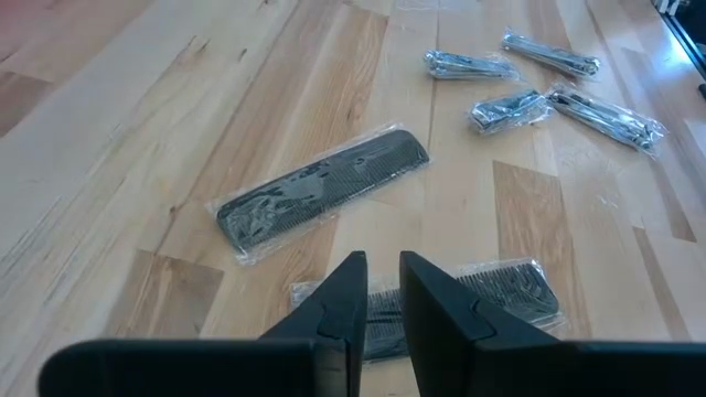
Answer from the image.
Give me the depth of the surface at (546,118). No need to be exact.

27 cm

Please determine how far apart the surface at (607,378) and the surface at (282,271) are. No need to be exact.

14 cm

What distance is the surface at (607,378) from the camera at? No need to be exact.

4 cm

